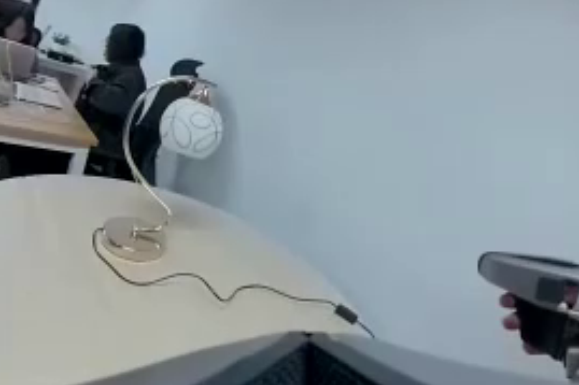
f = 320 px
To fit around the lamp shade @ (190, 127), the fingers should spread 120 mm.
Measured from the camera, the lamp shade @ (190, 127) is 591 mm away.
